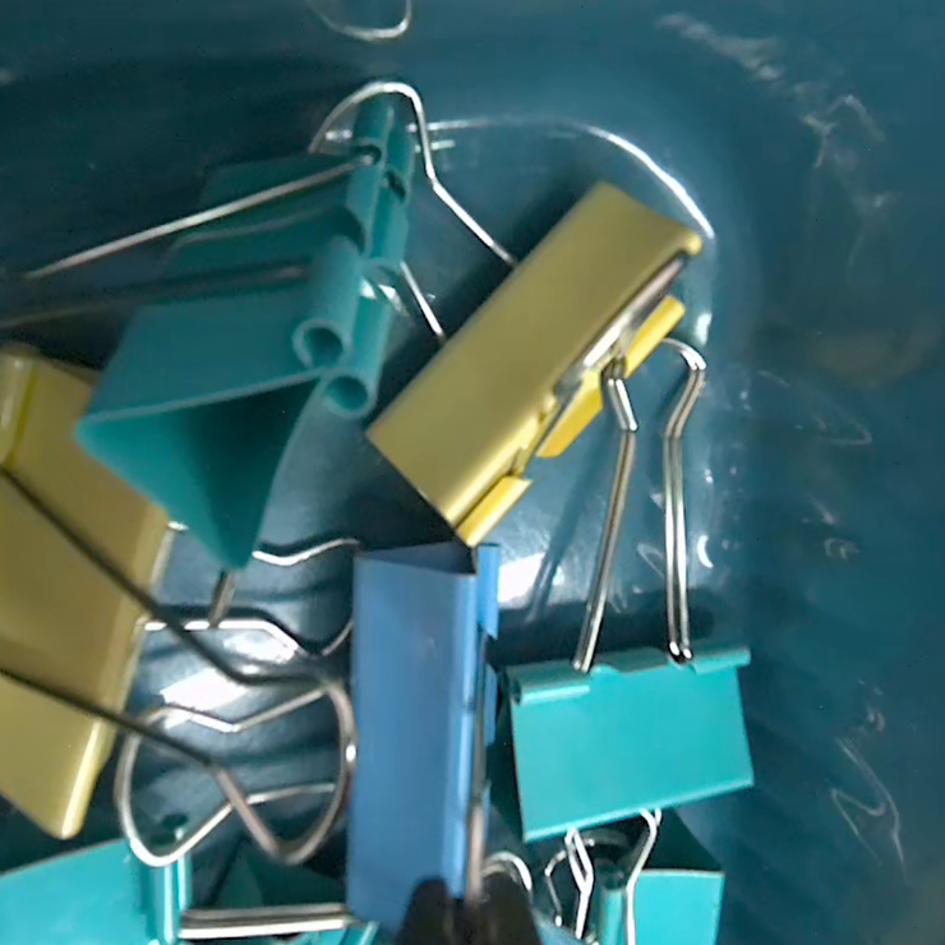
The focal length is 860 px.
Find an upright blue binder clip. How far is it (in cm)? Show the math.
Location: (419, 723)
Endpoints: (356, 737), (485, 741)
Span in the image = sqrt((485 - 356)^2 + (741 - 737)^2) = 129 px
Actual span: about 1.9 cm
Depth = focal length * actual span / span in the image = 860 * 1.9 / 129 = 12.7 cm
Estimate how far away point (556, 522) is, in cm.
15.1
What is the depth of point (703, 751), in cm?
15.8
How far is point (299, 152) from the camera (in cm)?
11.2
